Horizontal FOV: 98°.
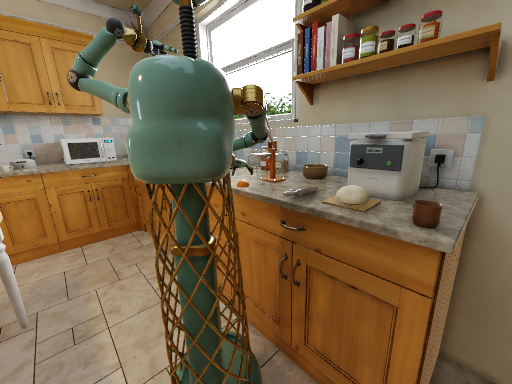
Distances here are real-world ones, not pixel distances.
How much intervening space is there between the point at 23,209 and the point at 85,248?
665 mm

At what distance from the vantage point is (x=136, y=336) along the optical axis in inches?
53.83

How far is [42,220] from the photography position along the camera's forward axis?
226.9 cm

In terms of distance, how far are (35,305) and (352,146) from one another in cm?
238.8

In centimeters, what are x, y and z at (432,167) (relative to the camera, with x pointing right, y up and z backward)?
(84.5, 11.7, -107.3)

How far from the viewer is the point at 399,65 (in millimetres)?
1090

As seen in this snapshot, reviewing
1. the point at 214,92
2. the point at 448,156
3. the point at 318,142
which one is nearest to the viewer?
the point at 214,92

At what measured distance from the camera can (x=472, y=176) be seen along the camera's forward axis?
0.976m

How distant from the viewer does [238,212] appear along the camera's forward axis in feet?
4.107

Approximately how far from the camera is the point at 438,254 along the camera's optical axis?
0.600m

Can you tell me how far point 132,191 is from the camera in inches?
109.90

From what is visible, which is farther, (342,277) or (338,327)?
(338,327)

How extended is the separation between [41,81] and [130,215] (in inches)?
65.35

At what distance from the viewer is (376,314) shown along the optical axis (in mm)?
773

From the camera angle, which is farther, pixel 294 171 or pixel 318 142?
pixel 294 171

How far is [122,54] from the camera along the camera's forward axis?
3006 millimetres

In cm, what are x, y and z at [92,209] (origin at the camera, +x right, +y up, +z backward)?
(-185.3, -19.8, -253.8)

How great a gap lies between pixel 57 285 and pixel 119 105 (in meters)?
1.973

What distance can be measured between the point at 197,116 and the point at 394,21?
117.1 centimetres

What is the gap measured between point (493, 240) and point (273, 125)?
140.3 cm

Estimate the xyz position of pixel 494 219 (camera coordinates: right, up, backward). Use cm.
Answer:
(101.7, -11.7, -95.5)

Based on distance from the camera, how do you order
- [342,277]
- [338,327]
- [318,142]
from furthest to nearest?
[318,142], [338,327], [342,277]

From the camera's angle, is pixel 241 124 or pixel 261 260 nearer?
pixel 261 260
